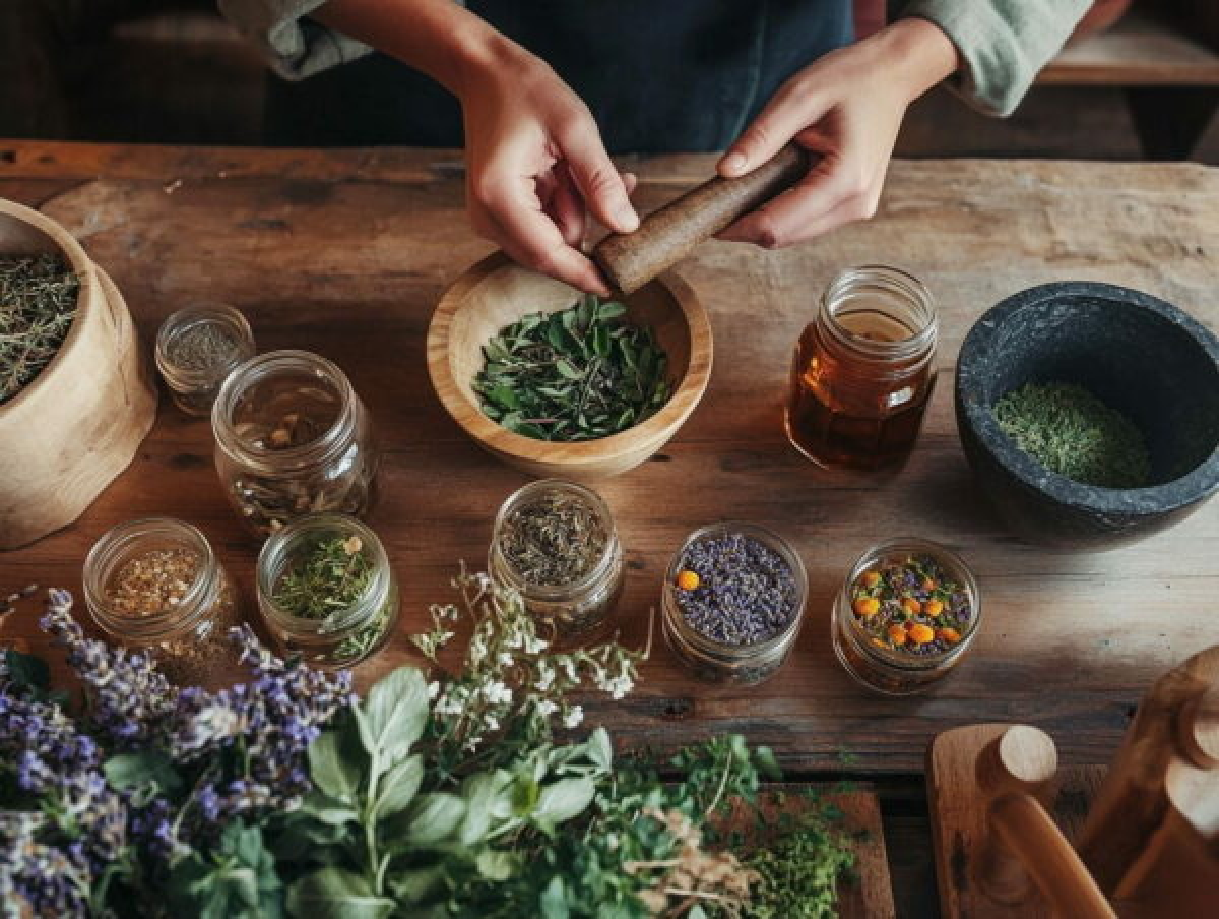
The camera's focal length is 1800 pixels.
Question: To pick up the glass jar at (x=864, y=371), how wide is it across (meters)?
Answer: I'd put it at 0.072 m.

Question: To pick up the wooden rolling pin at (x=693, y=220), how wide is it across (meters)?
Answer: I'd put it at 0.025 m.

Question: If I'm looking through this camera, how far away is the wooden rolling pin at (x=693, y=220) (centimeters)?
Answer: 91.0 cm, roughly.

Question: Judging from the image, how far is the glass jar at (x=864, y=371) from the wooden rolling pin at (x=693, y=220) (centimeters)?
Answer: About 11.5 cm.

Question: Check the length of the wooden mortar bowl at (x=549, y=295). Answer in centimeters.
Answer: About 14.6 cm, I think.

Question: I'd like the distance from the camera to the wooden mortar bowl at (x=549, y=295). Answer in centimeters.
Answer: 98.0 cm from the camera.

